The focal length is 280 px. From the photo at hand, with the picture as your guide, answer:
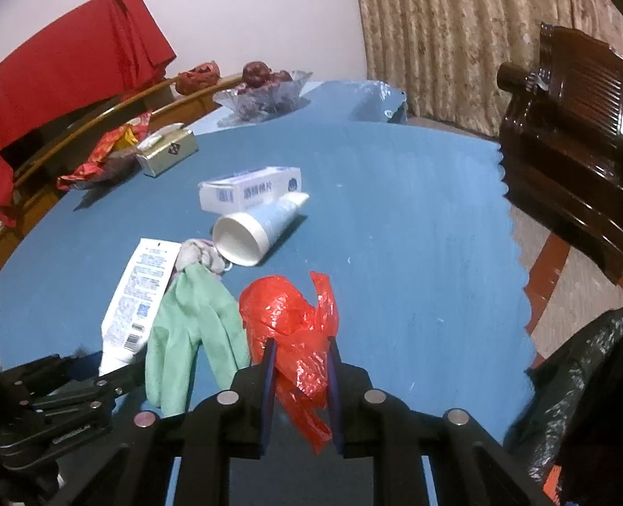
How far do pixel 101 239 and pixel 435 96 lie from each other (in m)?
2.262

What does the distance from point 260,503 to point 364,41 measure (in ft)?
9.082

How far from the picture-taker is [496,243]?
216 mm

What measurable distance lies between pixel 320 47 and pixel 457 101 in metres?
1.114

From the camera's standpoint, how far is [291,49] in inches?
64.09

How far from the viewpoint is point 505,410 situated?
0.380 feet

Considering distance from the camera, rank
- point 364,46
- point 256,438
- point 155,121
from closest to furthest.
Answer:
point 256,438
point 155,121
point 364,46

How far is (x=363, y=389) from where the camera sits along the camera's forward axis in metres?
0.080

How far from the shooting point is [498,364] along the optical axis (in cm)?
13.9

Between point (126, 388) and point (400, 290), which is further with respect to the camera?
point (400, 290)

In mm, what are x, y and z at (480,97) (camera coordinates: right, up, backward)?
(1205, 1131, -1464)

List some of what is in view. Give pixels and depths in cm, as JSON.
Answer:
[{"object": "red plastic bag", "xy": [286, 314], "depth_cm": 12.6}]

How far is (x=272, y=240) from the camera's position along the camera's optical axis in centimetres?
23.0

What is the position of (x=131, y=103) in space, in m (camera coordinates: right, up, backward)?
(-0.809, 0.712, -0.930)

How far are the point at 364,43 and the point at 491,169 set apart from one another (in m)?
2.412

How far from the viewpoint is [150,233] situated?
12.87 inches

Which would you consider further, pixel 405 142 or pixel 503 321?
pixel 405 142

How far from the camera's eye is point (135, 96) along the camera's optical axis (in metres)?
0.905
